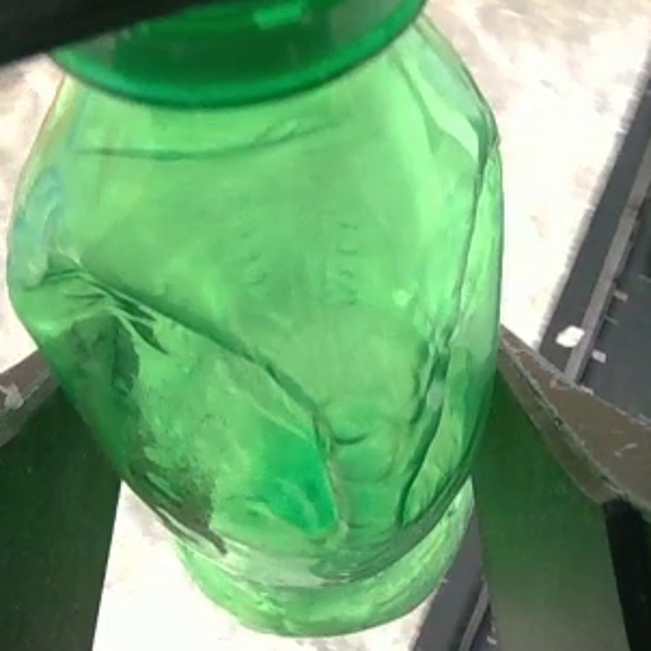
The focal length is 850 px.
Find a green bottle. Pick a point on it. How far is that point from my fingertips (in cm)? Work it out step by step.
Where the fingertips would meet: pixel (304, 332), depth ~ 14.9 cm
Green bottle: pixel (257, 236), depth ~ 8.4 cm
Forward = object depth - fingertip depth = 8.4 - 14.9 = -6.5 cm
Right of the fingertips ~ -0.2 cm
Down from the fingertips ~ -1.7 cm
Total distance = sqrt(forward**2 + right**2 + down**2) = sqrt((-6.5)**2 + (-0.2)**2 + (-1.7)**2) = 6.7 cm
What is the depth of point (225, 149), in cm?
8.4
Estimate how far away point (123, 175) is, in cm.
8.6
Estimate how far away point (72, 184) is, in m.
0.089
